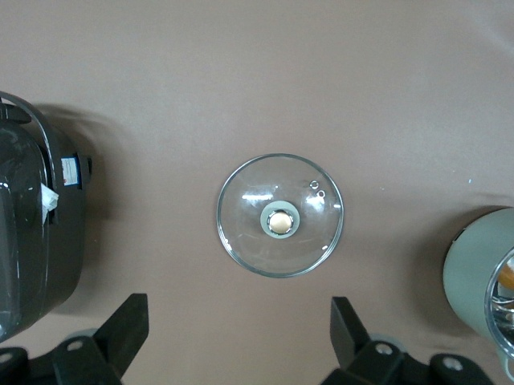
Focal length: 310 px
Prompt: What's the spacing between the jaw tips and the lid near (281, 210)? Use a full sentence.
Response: The distance separating the lid near (281, 210) from the fingertips is 38.8 centimetres.

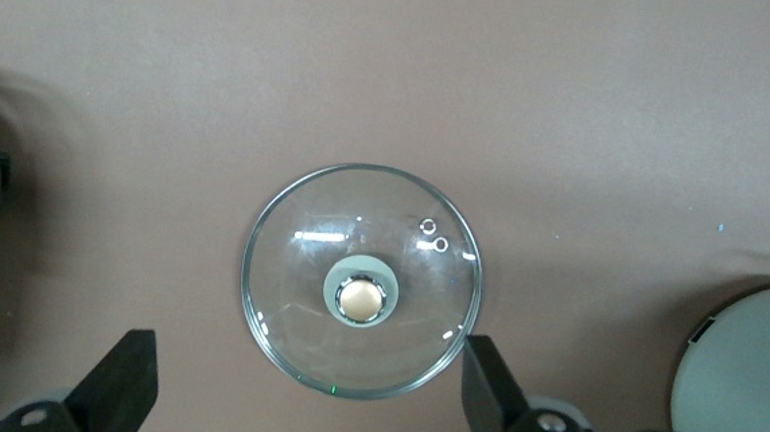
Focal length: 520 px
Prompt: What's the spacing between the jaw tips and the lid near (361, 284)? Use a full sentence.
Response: The distance separating the lid near (361, 284) from the fingertips is 30.7 centimetres.

